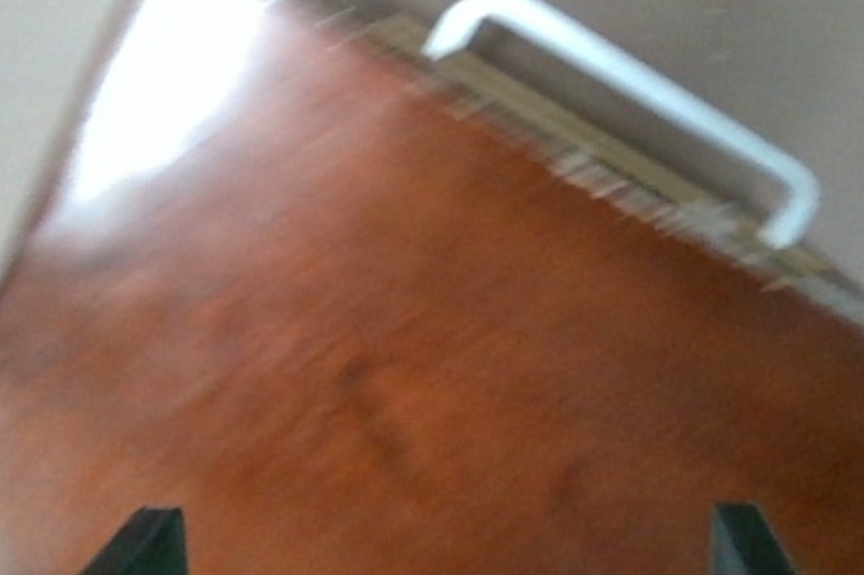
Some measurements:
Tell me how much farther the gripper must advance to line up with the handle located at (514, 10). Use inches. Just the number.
7.3
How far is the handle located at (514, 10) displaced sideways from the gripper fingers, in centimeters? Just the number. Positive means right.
1.4
